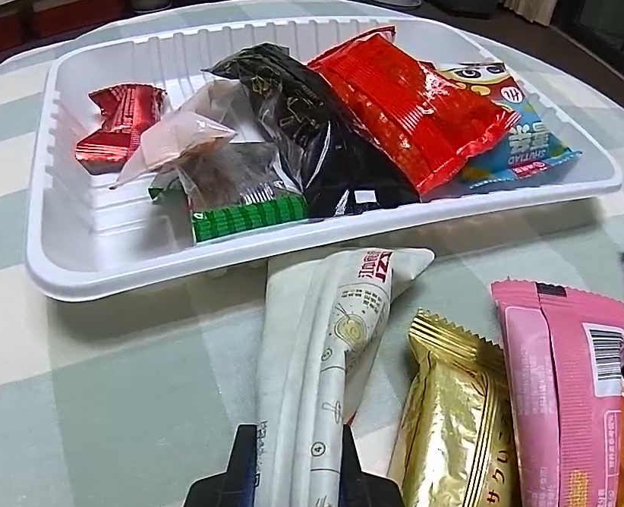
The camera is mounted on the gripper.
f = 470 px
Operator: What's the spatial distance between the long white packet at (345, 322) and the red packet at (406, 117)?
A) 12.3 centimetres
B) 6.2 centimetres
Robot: A
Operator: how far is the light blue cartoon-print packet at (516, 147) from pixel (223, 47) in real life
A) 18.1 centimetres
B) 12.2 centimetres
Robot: A
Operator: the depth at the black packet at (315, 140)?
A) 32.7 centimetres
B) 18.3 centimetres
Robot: B
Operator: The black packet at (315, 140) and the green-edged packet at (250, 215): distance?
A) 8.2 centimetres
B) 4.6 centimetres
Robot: B
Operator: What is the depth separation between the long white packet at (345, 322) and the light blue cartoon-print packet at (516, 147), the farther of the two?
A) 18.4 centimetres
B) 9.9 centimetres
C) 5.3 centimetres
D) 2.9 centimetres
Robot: B
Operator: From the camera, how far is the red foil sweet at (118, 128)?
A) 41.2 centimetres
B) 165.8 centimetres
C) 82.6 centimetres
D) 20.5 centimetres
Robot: D
